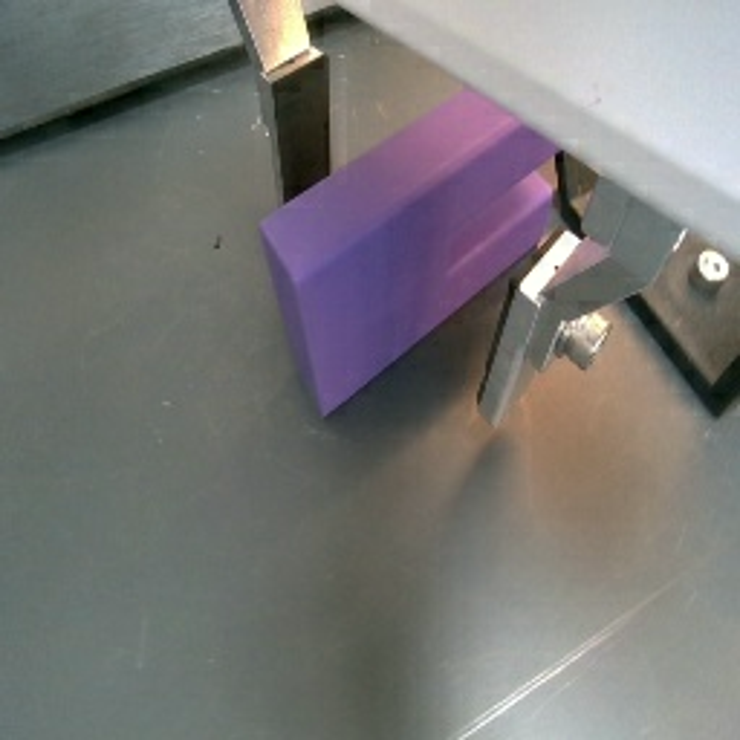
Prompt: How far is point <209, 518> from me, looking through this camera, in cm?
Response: About 13.9 cm.

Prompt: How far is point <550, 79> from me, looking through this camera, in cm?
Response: About 6.4 cm.

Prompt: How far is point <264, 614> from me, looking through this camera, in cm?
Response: About 12.6 cm.

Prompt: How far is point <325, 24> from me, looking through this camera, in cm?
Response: About 25.2 cm.

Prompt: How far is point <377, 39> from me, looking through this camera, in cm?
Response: About 24.7 cm.

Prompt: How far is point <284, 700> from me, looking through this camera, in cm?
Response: About 11.7 cm.

